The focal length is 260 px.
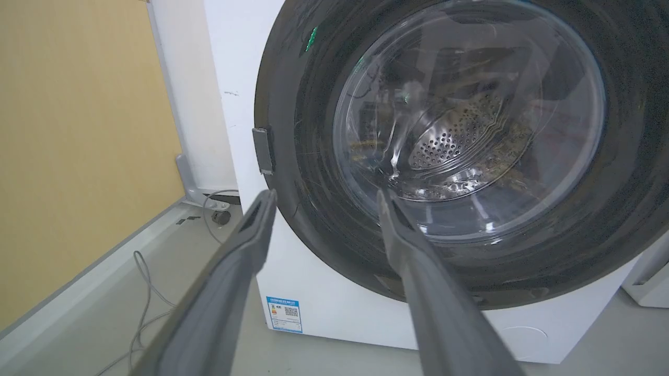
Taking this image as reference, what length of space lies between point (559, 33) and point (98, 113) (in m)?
0.98

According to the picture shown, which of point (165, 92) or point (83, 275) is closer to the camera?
point (83, 275)

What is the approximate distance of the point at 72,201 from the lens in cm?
63.8

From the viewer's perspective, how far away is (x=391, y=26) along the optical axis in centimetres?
27.0

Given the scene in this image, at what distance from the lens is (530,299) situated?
33.2 cm

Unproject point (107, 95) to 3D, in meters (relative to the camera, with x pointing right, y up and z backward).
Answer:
(-0.633, 0.245, -0.696)

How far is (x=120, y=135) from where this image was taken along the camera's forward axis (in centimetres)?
74.7

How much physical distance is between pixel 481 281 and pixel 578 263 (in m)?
0.12

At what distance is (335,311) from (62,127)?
782 mm

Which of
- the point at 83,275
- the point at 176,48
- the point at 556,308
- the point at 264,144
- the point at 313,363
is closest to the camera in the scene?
the point at 264,144

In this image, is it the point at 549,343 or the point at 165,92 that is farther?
the point at 165,92

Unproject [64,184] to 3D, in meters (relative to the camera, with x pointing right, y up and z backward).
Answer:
(-0.677, -0.007, -0.614)

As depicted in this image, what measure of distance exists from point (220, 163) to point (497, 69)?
97.2 cm

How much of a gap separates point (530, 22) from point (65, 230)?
101.5 cm

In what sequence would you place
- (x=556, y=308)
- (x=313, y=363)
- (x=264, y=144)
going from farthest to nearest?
(x=313, y=363), (x=556, y=308), (x=264, y=144)

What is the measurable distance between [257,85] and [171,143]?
0.81 meters

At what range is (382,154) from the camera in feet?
1.23

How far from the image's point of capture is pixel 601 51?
23.6cm

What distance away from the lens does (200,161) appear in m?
1.03

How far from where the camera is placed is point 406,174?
38.5cm

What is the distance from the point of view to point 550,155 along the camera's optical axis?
0.32m

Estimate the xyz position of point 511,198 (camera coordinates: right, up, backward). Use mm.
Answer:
(250, -23, -349)

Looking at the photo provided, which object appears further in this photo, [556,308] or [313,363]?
[313,363]
